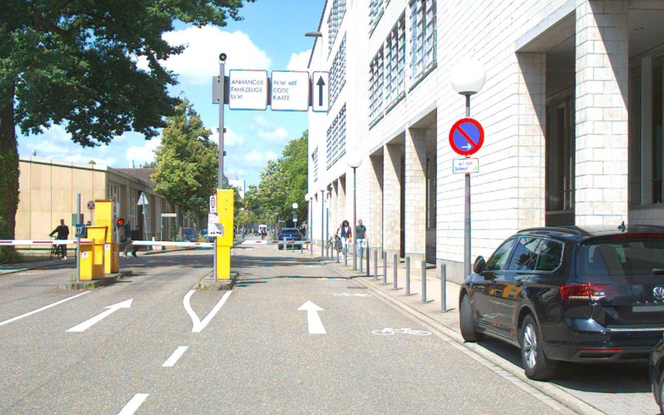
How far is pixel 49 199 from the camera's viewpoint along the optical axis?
160 feet

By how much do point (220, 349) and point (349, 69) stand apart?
4052 cm

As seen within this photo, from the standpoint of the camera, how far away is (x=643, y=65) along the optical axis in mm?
17147

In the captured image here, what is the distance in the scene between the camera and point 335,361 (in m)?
9.40

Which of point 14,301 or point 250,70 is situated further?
point 250,70

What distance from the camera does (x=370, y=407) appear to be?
7050 millimetres

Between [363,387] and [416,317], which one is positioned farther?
[416,317]

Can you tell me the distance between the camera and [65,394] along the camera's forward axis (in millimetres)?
7355

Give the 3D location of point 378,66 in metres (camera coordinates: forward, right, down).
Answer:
(36.87, 2.05, -5.92)

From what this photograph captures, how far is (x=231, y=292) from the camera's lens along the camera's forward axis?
61.5 feet

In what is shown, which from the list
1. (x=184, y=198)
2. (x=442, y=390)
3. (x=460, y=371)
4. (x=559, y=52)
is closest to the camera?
(x=442, y=390)

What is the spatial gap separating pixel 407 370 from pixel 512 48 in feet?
33.0

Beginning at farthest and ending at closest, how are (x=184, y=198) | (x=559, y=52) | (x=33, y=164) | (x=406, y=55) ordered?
(x=184, y=198), (x=33, y=164), (x=406, y=55), (x=559, y=52)

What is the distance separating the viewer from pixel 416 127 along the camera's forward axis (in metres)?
29.3

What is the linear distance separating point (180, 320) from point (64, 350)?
3.41 metres

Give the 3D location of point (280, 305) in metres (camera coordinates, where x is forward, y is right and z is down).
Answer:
(15.94, -1.00, 1.81)

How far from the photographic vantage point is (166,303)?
52.3 ft

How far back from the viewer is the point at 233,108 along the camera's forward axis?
73.8 ft

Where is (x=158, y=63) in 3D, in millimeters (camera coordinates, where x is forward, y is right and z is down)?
(32695, -6908, -5471)

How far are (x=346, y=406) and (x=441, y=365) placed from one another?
2782 millimetres

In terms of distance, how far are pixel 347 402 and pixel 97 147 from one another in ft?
107

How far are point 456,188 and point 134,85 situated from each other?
1585cm

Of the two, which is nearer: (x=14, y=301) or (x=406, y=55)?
(x=14, y=301)
